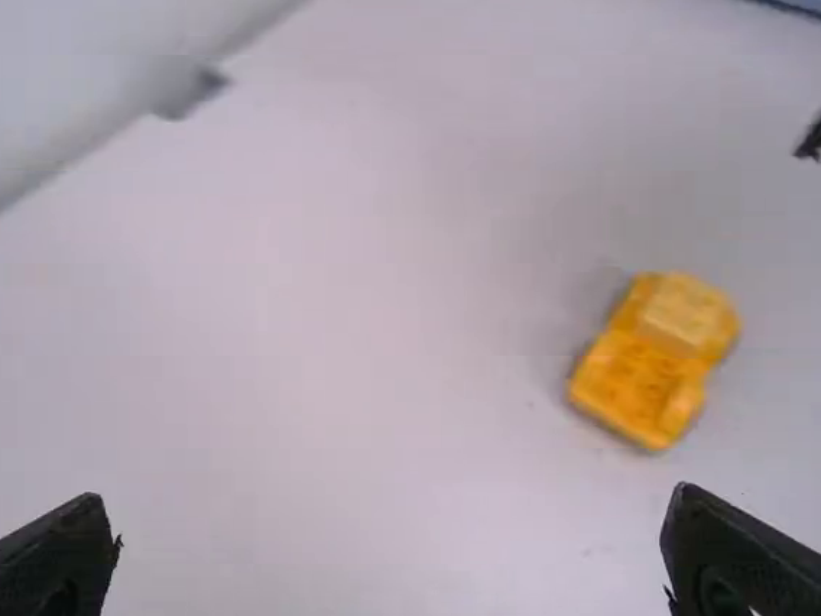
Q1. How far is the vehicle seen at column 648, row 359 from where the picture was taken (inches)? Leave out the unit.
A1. 11.3

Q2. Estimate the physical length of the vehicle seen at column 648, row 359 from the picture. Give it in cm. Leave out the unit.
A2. 9.1

